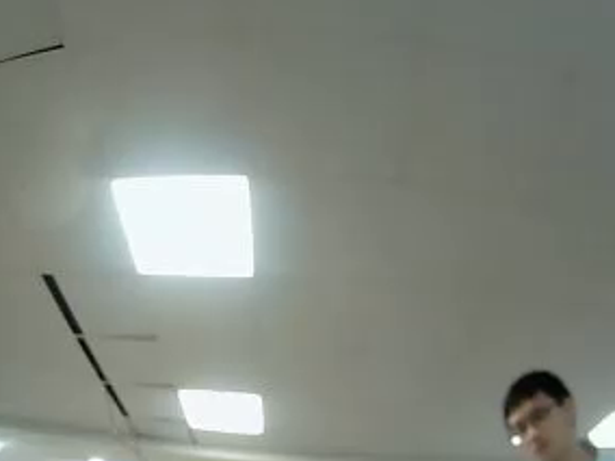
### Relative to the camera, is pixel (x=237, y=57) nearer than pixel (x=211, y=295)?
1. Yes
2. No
1

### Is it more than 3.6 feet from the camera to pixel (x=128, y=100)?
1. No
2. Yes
2

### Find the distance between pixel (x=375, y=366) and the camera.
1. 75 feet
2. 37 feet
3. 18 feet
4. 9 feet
4

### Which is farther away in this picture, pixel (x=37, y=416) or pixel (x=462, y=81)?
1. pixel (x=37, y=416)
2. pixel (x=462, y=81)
1

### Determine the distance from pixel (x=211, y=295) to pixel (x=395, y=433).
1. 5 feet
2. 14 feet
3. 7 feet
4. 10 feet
3

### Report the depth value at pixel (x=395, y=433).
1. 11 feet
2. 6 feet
1

